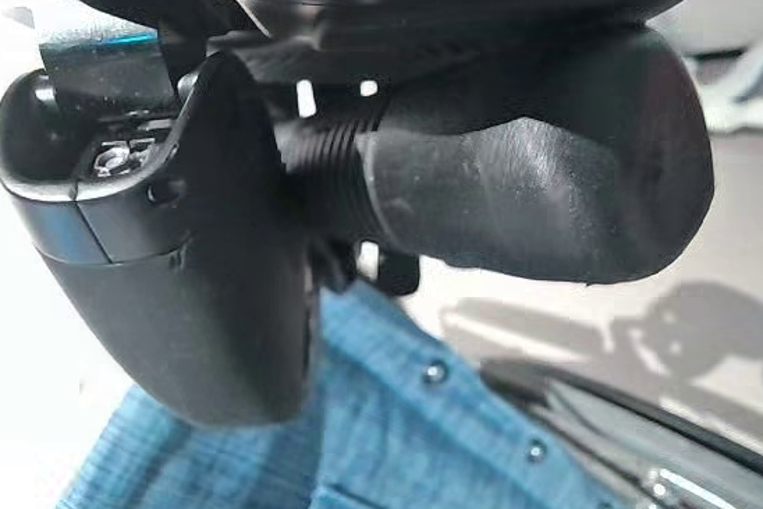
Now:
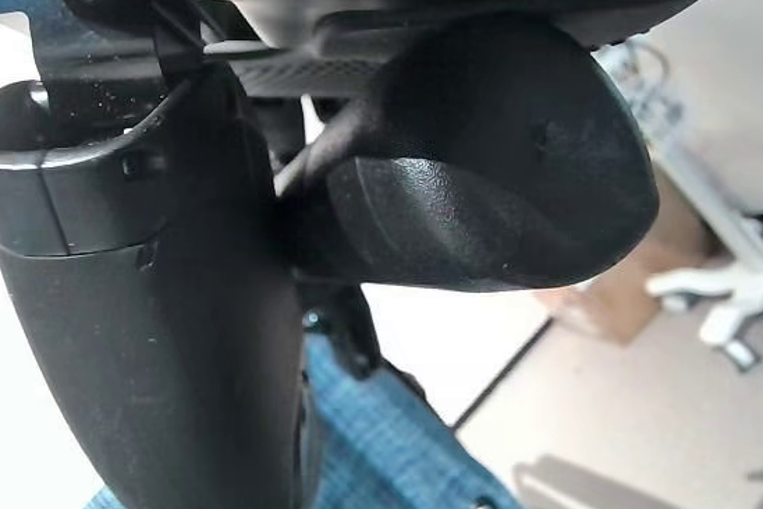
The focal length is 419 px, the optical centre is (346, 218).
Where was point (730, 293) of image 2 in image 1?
hidden
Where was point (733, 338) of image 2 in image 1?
hidden
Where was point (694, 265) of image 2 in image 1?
hidden
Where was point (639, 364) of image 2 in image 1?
hidden
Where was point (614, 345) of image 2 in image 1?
hidden
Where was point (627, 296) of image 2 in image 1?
hidden
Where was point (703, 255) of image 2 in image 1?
hidden
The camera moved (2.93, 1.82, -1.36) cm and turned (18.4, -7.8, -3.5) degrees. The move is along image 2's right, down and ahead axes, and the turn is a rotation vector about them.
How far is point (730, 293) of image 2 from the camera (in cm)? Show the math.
Match in image 1: hidden, so can't triangulate
Estimated depth ≈ 89.8 cm
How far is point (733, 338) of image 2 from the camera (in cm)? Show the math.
Match in image 1: hidden, so can't triangulate
Estimated depth ≈ 83.6 cm
